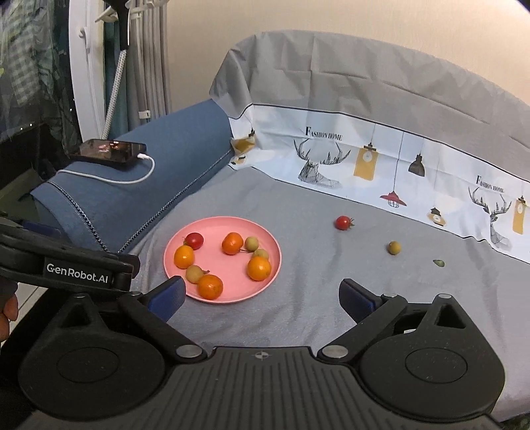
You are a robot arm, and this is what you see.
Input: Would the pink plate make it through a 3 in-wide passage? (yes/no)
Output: No.
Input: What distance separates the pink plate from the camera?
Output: ~18.9 in.
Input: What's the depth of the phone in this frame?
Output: ~15.2 in.
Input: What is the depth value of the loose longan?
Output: ~18.0 in.
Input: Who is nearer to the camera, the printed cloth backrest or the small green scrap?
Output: The small green scrap.
